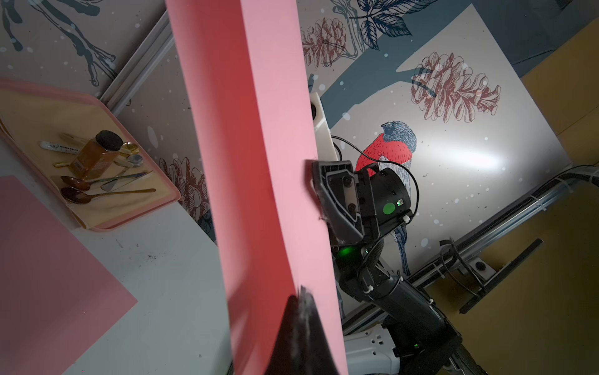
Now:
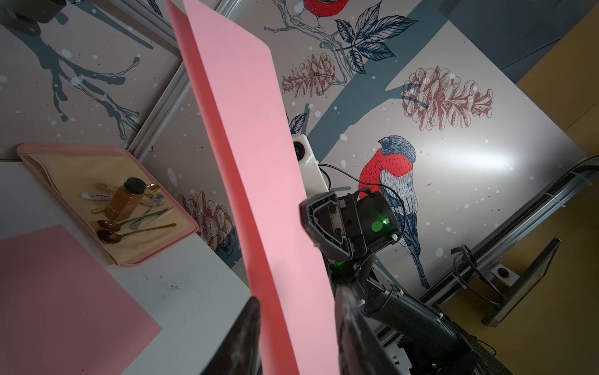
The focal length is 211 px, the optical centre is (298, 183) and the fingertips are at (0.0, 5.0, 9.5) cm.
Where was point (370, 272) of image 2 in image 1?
[378, 257]
